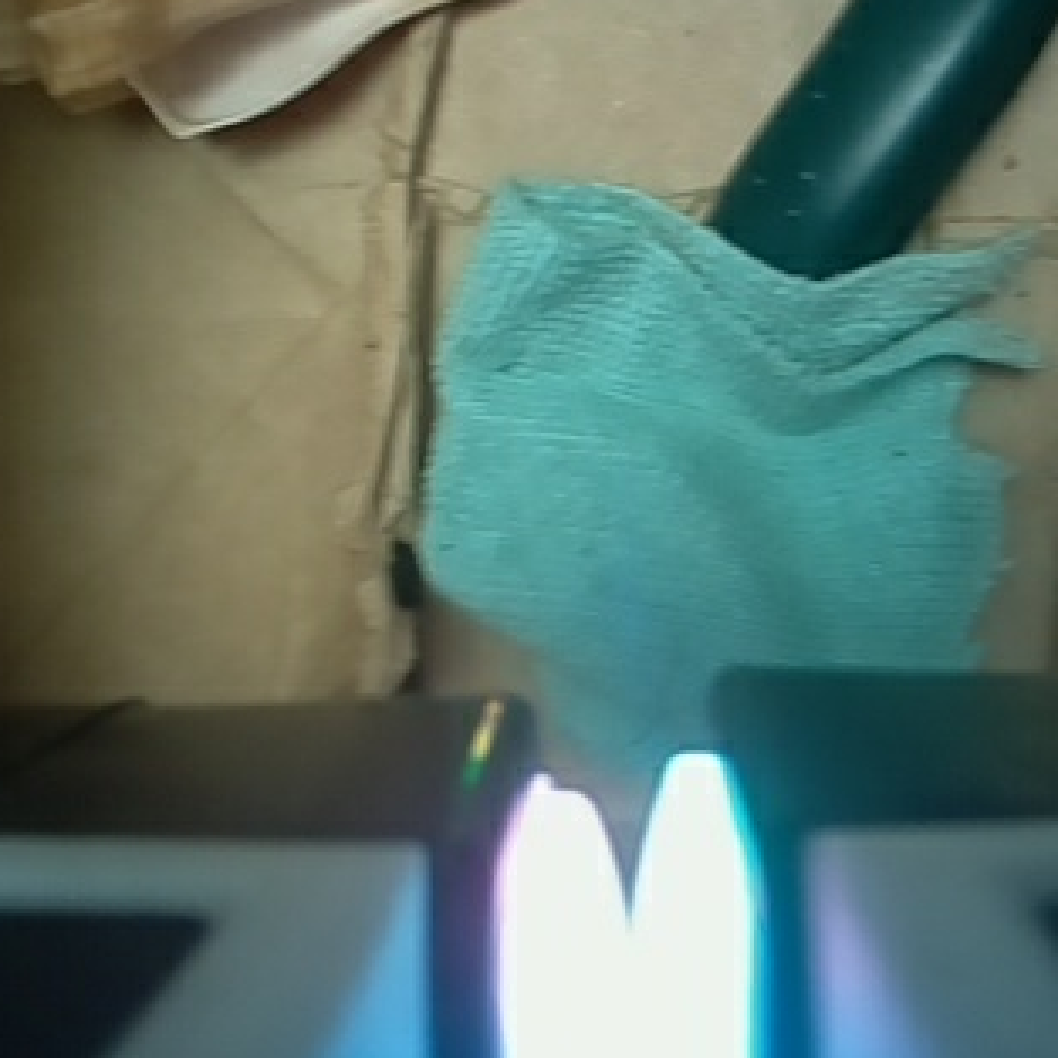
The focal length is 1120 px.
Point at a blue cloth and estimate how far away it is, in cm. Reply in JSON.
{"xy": [704, 464], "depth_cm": 15.9}
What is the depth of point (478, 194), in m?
0.168
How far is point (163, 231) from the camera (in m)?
0.174
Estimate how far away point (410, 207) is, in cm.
16.8
